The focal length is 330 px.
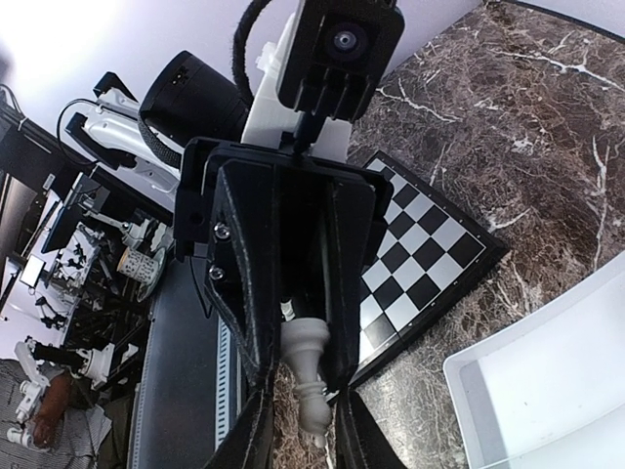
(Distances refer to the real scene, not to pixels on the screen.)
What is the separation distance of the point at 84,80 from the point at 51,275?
9.669 ft

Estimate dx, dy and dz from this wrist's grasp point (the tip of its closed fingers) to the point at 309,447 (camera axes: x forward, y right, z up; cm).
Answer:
(25.2, 0.6, -20.1)

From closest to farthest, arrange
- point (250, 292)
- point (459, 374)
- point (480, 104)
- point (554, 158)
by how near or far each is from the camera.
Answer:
point (250, 292) → point (459, 374) → point (554, 158) → point (480, 104)

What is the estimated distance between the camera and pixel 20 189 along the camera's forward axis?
2.563m

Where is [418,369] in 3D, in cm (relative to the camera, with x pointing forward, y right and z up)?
(31.0, 11.7, -13.8)

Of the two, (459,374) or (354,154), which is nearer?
(459,374)

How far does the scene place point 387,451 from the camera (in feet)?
0.203

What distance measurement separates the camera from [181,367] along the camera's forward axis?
2.120 feet

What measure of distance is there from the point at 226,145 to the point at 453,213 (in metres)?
0.296

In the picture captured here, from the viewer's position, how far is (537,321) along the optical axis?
0.762 ft

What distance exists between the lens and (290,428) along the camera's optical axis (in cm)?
38.0

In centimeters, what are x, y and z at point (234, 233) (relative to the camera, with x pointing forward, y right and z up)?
(10.7, -2.2, 0.1)

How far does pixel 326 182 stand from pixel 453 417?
258mm

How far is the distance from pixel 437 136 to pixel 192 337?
0.610m

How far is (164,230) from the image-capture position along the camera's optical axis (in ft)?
3.599

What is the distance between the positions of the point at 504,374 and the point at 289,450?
0.889 feet

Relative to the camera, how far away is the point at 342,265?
109 mm

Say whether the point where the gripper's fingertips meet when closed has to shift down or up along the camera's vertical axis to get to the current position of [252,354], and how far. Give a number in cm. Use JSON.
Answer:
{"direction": "up", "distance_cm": 1.9}

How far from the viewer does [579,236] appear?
0.805 ft

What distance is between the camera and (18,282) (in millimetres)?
2501

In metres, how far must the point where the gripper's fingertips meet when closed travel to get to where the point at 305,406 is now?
0.009

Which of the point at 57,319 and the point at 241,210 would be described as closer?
the point at 241,210

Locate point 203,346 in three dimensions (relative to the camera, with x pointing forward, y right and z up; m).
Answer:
(0.623, -0.199, -0.222)

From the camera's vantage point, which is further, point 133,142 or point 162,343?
point 162,343

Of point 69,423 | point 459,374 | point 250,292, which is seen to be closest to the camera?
point 250,292

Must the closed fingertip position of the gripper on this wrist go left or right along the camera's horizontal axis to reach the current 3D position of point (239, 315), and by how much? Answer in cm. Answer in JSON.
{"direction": "left", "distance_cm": 2.4}

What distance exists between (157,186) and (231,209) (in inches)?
17.56
